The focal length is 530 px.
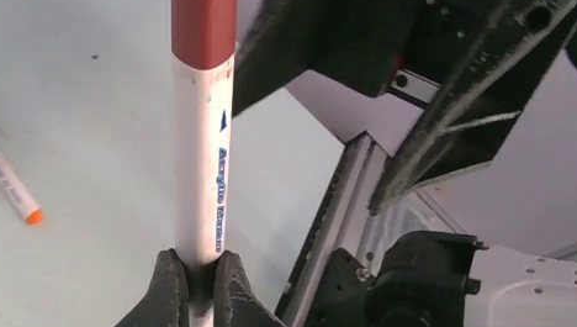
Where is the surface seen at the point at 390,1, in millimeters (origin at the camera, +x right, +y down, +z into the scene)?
(41, -66, 231)

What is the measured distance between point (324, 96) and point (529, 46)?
53.3 cm

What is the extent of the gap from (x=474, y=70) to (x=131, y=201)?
0.30m

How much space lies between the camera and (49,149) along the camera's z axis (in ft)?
1.28

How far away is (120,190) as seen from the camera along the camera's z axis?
0.42 meters

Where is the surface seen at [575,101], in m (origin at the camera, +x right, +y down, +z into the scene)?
(0.311, -0.066, 0.636)

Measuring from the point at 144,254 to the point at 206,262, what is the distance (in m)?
0.29

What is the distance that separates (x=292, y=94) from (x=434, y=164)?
518mm

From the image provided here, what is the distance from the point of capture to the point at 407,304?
390 mm

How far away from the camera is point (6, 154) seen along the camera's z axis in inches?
14.32

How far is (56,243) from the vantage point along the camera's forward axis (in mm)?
355

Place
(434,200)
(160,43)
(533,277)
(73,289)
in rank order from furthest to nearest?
(434,200) > (160,43) > (533,277) > (73,289)

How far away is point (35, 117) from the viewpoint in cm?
39.6

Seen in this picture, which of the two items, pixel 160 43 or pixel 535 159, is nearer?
pixel 160 43

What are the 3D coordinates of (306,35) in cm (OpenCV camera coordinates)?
(0.7, -5.5, 23.7)

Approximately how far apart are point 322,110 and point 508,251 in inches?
14.52

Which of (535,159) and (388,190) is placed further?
(535,159)

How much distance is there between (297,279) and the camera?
0.50 meters

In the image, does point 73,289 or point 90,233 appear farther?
point 90,233

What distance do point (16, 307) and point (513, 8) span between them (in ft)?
1.02

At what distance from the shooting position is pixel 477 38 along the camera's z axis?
18.8 centimetres

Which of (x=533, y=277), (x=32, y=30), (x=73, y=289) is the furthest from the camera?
(x=32, y=30)

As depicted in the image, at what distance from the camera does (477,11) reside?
21.7cm
